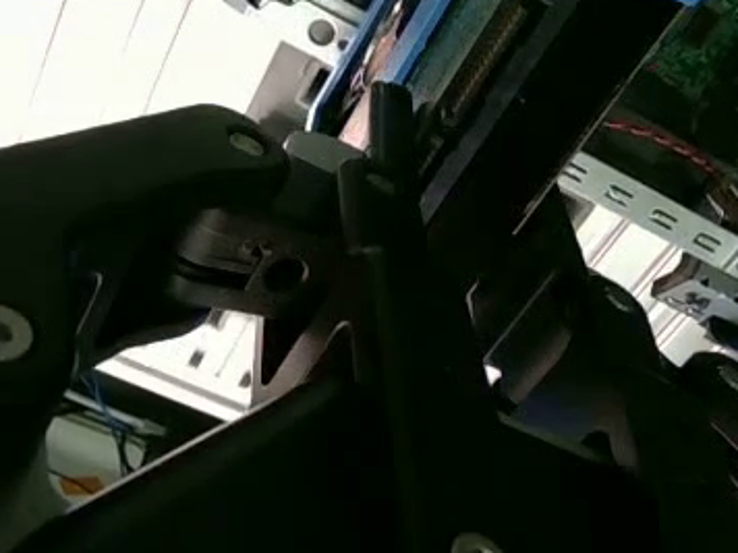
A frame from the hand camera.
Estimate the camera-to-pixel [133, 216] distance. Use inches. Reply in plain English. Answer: Somewhere near 3.6 inches.
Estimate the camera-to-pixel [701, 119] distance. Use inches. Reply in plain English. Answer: Somewhere near 17.2 inches.
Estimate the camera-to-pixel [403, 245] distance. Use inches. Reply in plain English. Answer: Somewhere near 4.1 inches.
